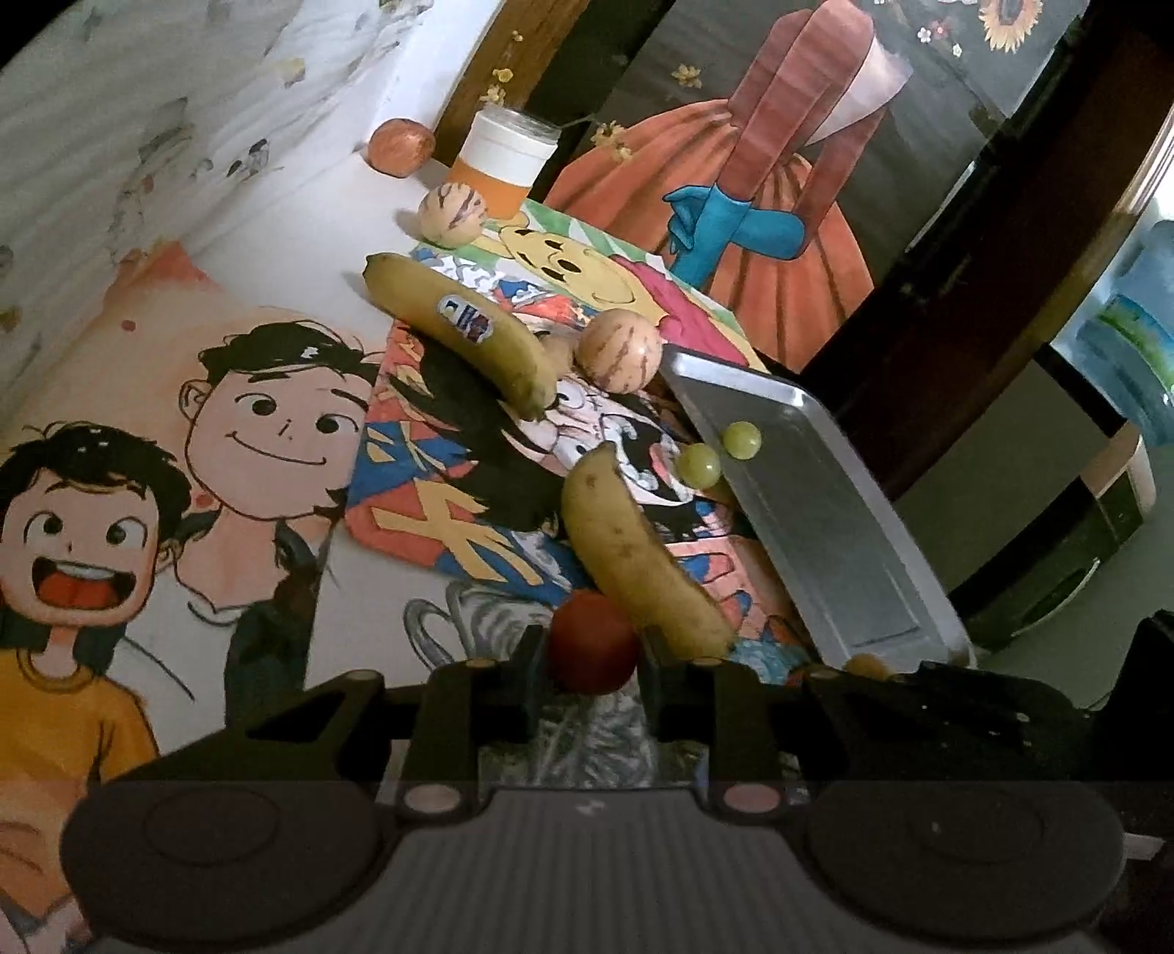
Can I get the width of the striped pale fruit at 617,352, in cm? 5.0cm
Can you tell me whether the tray at 858,577 or the dark red round fruit at 593,650 is closer to the camera? the dark red round fruit
